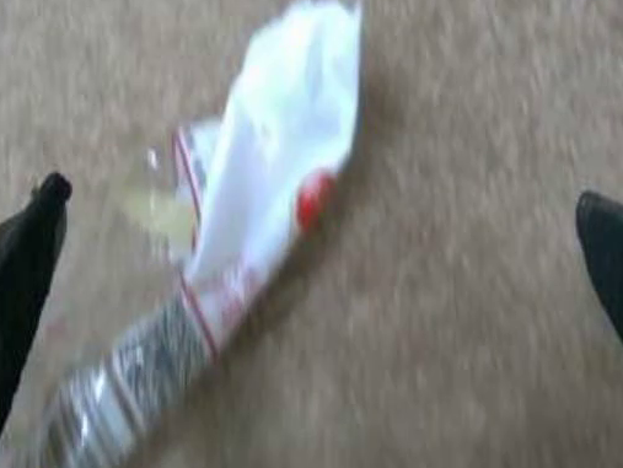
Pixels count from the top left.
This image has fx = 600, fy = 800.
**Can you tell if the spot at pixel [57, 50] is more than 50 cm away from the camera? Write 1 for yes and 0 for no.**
0

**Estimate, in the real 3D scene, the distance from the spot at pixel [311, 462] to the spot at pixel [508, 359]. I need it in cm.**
5.6 cm

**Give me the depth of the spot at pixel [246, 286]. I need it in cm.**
15.3 cm

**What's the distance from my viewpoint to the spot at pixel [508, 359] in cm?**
16.3 cm

